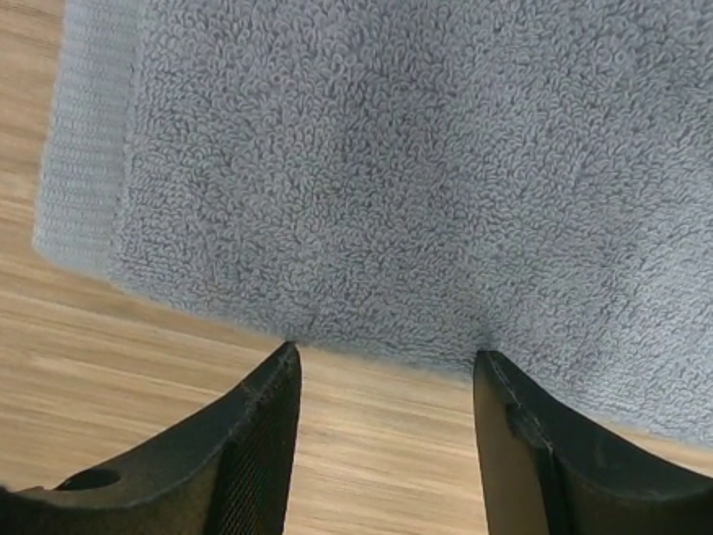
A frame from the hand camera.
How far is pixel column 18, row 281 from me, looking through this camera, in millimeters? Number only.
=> 161
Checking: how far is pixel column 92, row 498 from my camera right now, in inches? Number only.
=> 2.7
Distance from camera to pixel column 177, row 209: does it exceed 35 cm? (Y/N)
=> N
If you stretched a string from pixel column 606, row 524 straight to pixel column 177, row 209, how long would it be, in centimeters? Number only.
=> 11.1
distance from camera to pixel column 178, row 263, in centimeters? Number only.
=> 15.0
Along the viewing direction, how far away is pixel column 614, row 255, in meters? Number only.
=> 0.138
